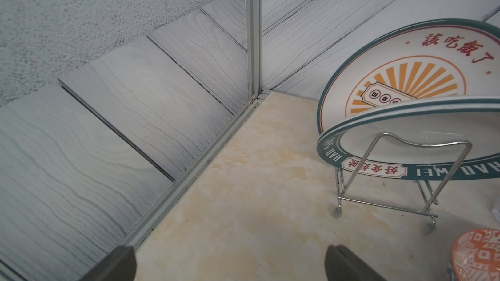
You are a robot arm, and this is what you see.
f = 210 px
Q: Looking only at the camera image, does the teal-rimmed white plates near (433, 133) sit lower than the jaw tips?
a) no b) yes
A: a
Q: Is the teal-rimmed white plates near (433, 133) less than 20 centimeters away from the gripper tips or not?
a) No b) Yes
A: a
